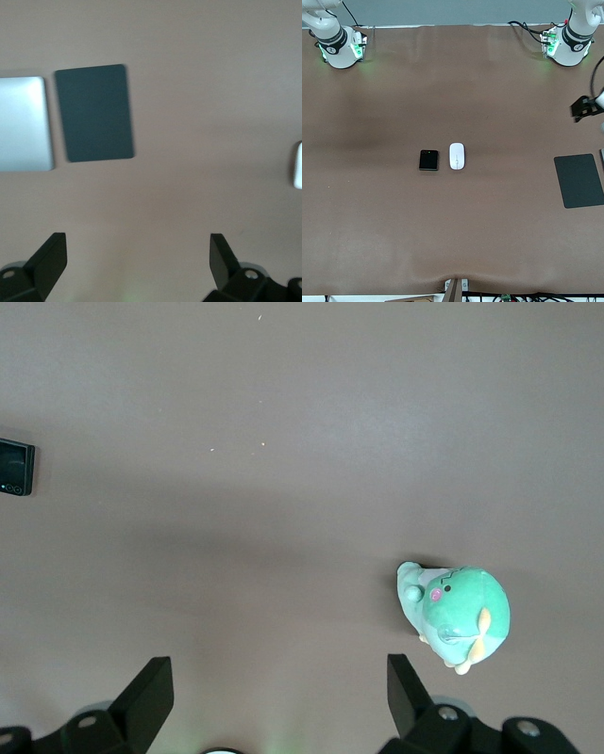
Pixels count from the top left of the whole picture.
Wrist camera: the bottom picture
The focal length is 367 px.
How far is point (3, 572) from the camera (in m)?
0.621
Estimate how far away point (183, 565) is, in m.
0.607
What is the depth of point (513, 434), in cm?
54.4
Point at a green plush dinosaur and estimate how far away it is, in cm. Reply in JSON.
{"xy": [456, 614], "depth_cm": 43.1}
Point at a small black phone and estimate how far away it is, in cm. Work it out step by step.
Location: (16, 468)
Edge pixels: (17, 442), (17, 495)
Size in the image = 495 - 442 = 53 px
True size: about 8.4 cm
Distance = focal length * true size / size in the image = 367 * 8.4 / 53 = 58.2 cm
